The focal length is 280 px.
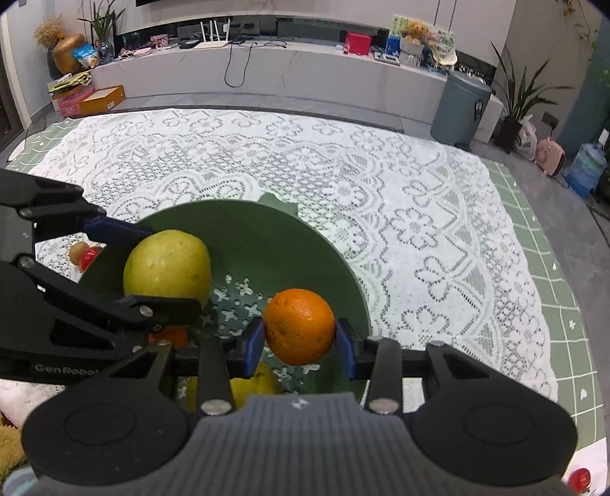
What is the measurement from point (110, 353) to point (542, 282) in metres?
0.445

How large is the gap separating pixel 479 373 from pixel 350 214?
0.879 feet

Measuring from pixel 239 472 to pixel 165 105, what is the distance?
6.134ft

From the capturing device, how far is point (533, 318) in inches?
9.78

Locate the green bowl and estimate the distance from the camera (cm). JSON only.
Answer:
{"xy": [275, 225], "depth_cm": 20.8}

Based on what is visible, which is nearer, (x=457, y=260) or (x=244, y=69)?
(x=457, y=260)

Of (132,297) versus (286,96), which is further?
(286,96)

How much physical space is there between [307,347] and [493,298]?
0.791ft

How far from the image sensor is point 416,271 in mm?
279

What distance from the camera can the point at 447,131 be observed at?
1274mm

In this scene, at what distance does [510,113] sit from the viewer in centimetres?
128.4

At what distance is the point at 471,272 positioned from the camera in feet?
0.926

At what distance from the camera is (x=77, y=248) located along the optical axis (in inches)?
9.47

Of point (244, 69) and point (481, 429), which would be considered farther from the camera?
point (244, 69)

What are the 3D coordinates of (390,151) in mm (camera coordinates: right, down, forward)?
(145, -169, 422)

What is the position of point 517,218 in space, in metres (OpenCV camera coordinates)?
(0.348, -0.061, 0.358)

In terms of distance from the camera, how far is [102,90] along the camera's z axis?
1448 mm

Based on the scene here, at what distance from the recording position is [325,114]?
1.393m

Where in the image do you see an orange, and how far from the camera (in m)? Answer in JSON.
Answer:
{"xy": [299, 326], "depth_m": 0.143}
